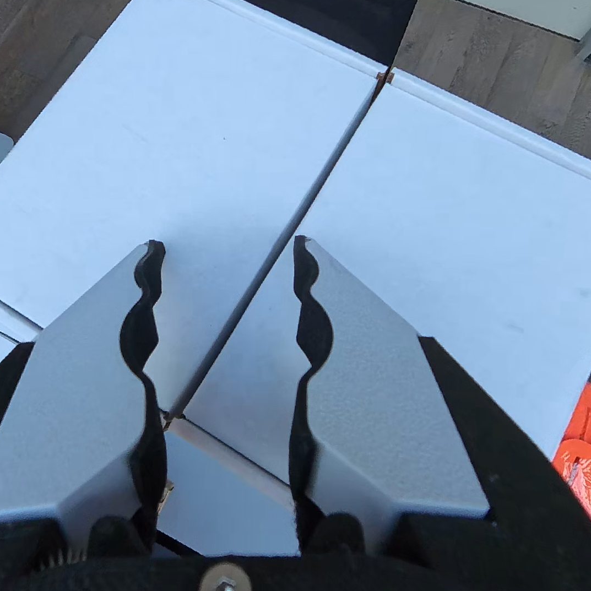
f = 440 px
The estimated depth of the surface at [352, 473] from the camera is 7.0 cm.
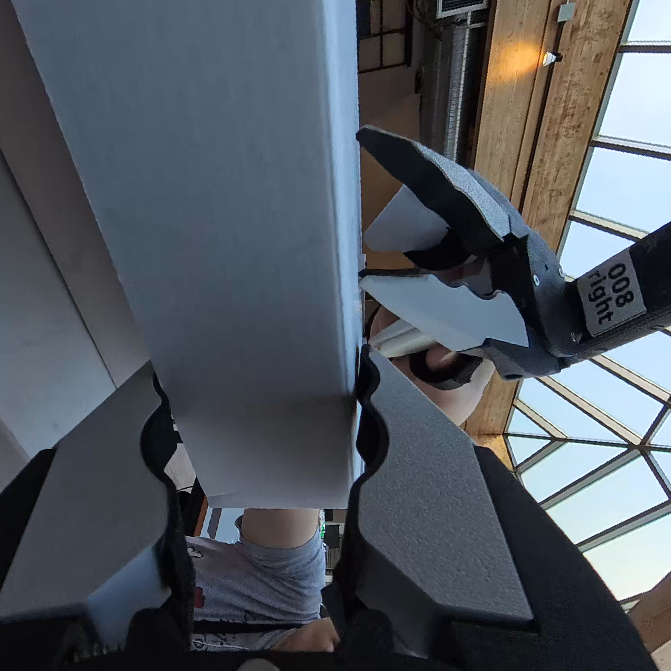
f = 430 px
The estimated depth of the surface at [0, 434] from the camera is 11.5 cm.
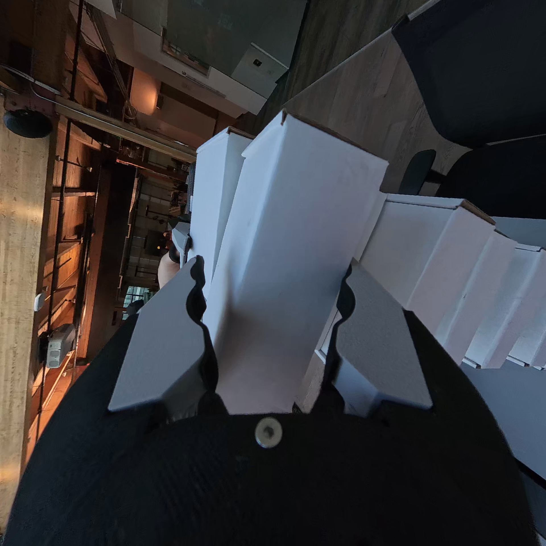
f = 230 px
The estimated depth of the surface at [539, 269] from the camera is 25.4 cm.
